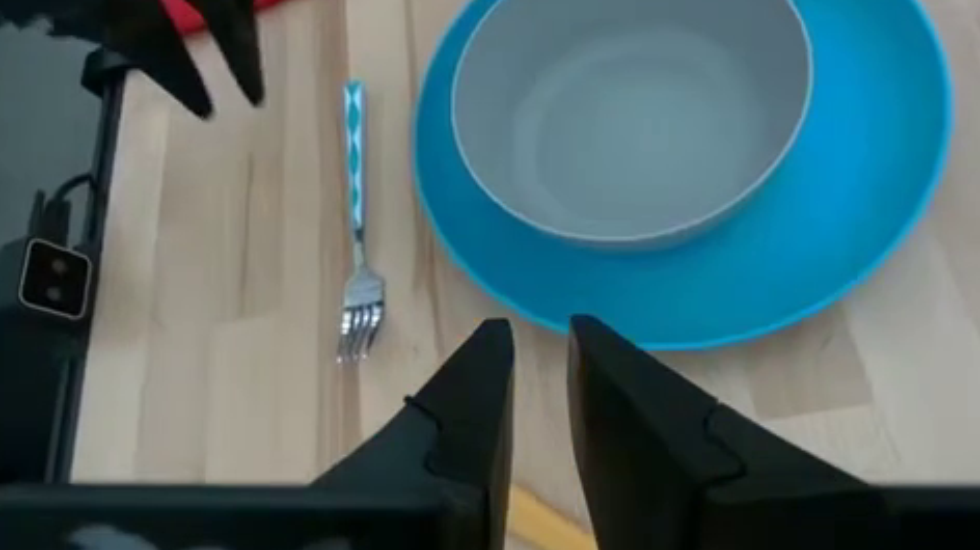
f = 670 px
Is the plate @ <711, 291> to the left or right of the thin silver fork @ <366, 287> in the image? right
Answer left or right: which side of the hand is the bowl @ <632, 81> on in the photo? right
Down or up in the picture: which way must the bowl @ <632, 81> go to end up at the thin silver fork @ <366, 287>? down
